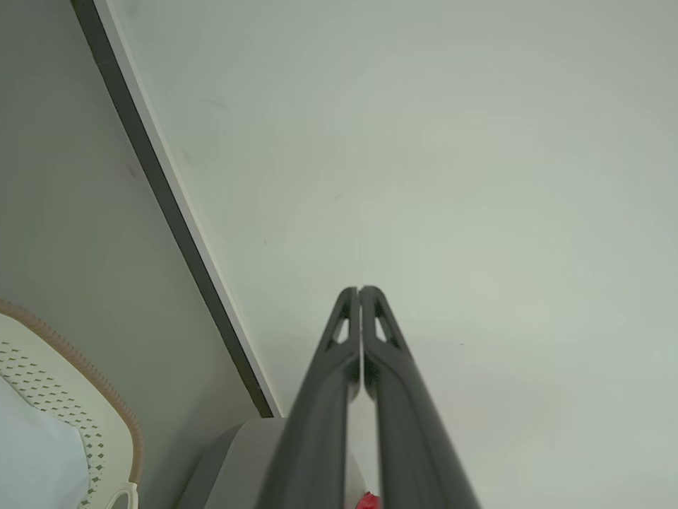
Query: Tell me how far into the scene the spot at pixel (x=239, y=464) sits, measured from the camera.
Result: Around 25.3in.
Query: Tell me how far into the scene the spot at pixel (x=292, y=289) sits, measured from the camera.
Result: Around 31.0in.
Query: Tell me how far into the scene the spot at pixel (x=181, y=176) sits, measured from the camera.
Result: Around 27.4in.
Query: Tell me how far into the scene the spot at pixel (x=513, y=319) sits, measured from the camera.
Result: Around 29.4in.
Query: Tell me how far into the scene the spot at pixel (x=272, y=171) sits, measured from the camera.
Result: Around 26.4in.
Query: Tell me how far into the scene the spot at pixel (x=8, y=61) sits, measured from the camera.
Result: Around 18.5in.
